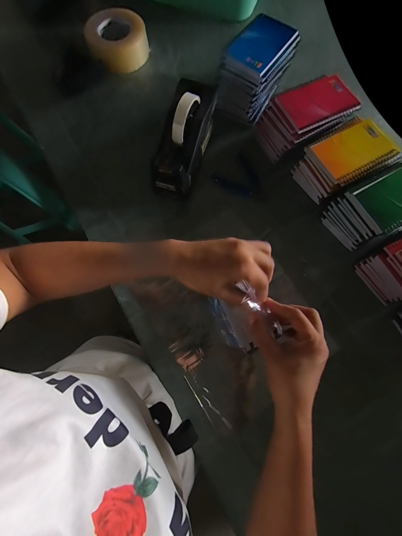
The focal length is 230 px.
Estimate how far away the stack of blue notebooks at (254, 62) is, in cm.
47.4
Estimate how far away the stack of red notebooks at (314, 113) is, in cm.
45.9
